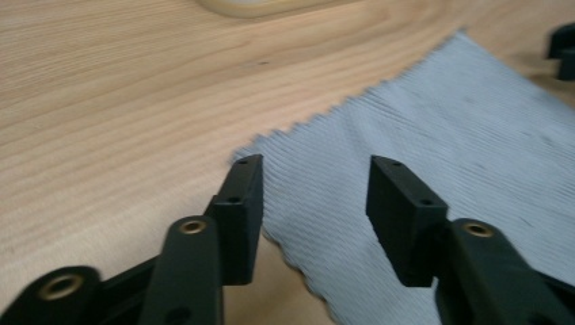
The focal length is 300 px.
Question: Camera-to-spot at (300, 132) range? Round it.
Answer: Its depth is about 6 inches.

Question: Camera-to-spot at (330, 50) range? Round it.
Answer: Its depth is about 8 inches.

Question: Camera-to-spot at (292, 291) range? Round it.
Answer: Its depth is about 5 inches.

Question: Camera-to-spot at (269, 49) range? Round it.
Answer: Its depth is about 7 inches.

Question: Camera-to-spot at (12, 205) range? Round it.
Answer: Its depth is about 4 inches.

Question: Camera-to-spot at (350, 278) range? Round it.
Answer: Its depth is about 5 inches.

